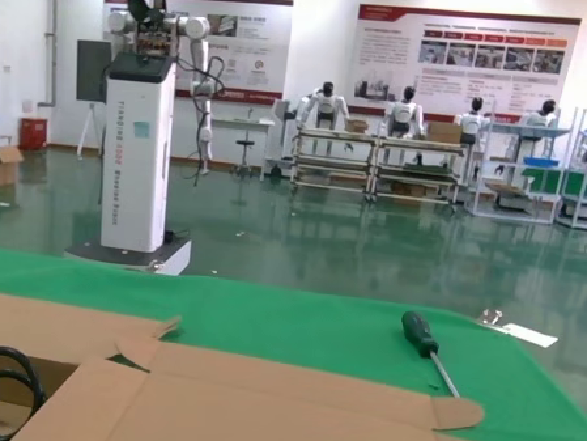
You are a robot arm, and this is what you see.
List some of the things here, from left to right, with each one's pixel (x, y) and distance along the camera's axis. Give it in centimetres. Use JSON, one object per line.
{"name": "red box", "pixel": [33, 132], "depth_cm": 669.1}
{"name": "white robot", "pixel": [330, 106], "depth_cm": 621.4}
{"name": "brown cardboard box", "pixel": [352, 124], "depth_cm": 637.2}
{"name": "white robot", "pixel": [404, 118], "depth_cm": 607.5}
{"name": "screwdriver", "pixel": [416, 330], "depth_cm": 65.1}
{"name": "brown cardboard box", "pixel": [437, 131], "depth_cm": 599.8}
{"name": "white robot", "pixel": [472, 123], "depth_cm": 586.8}
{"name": "wall poster", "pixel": [515, 63], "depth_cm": 602.0}

